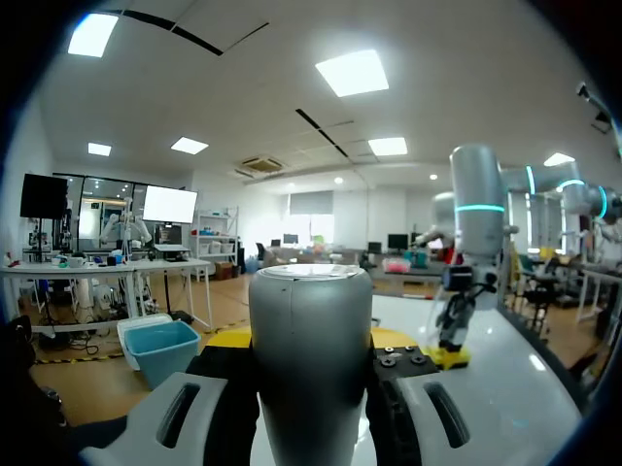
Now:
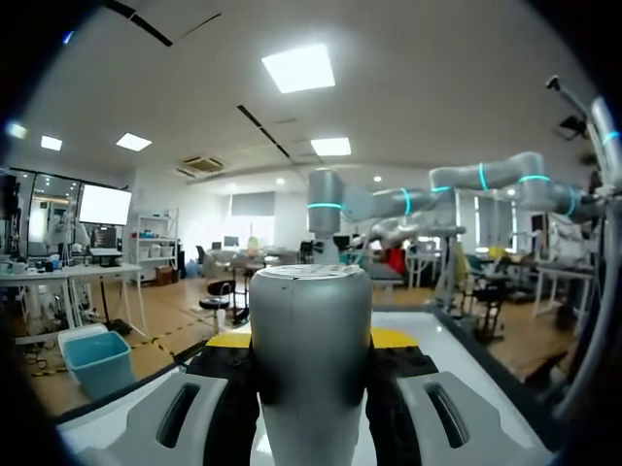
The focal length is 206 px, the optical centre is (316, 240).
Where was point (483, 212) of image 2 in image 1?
[534, 210]
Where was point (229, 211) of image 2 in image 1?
[288, 209]
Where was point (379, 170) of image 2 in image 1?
[435, 168]
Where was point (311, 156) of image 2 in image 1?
[369, 156]
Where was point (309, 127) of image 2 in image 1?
[366, 128]
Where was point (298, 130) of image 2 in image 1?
[356, 131]
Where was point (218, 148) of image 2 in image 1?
[276, 149]
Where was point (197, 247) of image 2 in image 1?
[257, 244]
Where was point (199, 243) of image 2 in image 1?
[259, 240]
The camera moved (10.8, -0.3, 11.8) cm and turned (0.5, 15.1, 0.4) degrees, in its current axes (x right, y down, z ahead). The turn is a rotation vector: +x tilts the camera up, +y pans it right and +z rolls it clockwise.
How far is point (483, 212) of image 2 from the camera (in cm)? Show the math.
Match in image 1: (534, 210)
Lens distortion: too large to triangulate
Depth ≈ 352.9 cm
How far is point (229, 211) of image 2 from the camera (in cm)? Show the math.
Match in image 1: (288, 209)
Lens distortion: small
Corrected for the turn = (288, 209) rotated by (-0.5, -15.1, -0.4) degrees = (229, 209)
Disparity in y = 209 - 211 = -2 px, too small to triangulate
Depth ≈ 531.0 cm
